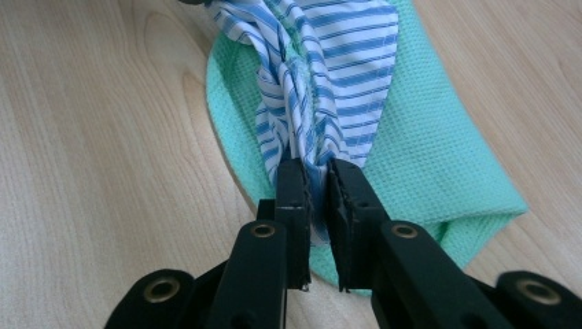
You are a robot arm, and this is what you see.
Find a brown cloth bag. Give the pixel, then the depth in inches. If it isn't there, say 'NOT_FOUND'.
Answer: NOT_FOUND
Camera-to-green cloth @ x=427, y=144 range? If it isn't there, say 'NOT_FOUND'.
Answer: 5.8 inches
For this image, determine the depth of the surface at x=249, y=148.
Answer: 5.7 inches
